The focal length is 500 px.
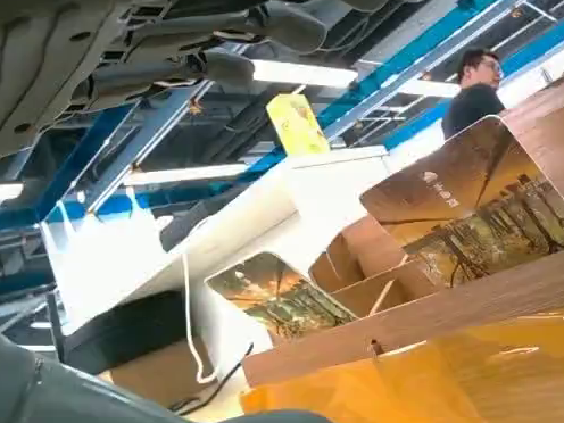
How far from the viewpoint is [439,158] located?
0.462ft

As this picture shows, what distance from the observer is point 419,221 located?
0.157 meters

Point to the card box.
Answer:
[554, 274]

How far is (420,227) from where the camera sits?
15.8 centimetres

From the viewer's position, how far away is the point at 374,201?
0.160 metres
